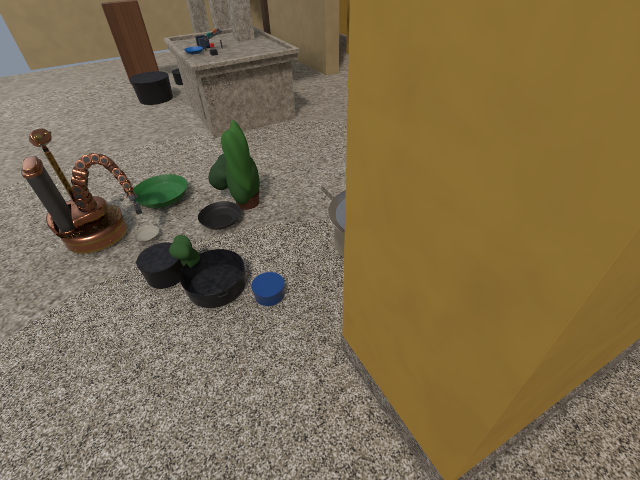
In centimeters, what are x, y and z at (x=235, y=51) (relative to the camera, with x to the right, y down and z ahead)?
(-120.3, -268.4, 505.1)

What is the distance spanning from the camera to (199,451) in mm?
2066

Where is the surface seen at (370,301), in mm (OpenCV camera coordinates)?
(259, 315, 1819)

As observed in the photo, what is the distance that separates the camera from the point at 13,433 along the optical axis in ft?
7.123

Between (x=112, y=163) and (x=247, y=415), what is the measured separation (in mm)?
2455

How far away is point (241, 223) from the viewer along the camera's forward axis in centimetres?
364.9

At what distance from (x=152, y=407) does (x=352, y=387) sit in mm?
1288

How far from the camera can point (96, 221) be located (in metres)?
3.416

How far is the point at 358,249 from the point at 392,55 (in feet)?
2.949

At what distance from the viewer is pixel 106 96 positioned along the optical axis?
660.7cm

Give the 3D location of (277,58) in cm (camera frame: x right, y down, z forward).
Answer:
(-58.1, -248.0, 484.7)

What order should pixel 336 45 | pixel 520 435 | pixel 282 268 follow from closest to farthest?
pixel 520 435, pixel 282 268, pixel 336 45

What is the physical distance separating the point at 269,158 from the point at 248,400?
3178mm

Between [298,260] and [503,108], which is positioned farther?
[298,260]

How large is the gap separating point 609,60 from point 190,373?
8.513 feet

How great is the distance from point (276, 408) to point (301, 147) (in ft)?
11.511

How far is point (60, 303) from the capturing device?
2.926 m

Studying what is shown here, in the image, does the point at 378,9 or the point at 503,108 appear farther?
the point at 378,9

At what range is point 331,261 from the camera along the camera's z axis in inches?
125.95

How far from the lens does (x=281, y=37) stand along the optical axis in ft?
27.290

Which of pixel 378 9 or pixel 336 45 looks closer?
pixel 378 9

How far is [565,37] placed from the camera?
65.2 cm

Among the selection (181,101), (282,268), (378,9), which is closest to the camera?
(378,9)
